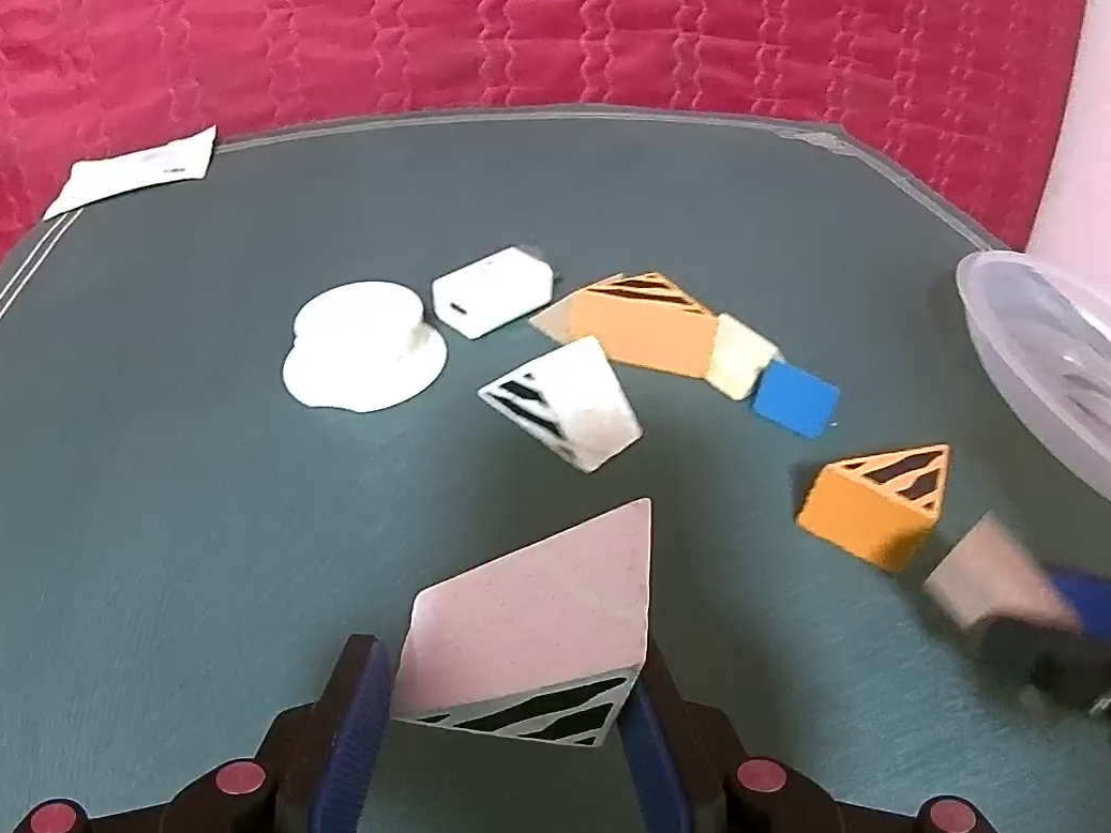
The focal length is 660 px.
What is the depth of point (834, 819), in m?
0.07
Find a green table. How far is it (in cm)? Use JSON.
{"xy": [75, 584], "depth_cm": 18.6}
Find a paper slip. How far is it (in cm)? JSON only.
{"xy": [134, 171], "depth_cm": 44.3}
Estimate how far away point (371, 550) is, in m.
0.20
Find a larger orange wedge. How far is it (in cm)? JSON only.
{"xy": [643, 327], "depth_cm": 25.2}
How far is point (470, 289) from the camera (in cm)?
26.6
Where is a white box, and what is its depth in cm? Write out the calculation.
Location: (493, 289)
Edges: (436, 318), (550, 266)
Apparent span = sqrt((550 - 436)**2 + (318 - 266)**2) = 125 px
Real span ~ 5.4 cm
Depth = focal length * real span / apparent span = 660 * 5.4 / 125 = 28.5 cm
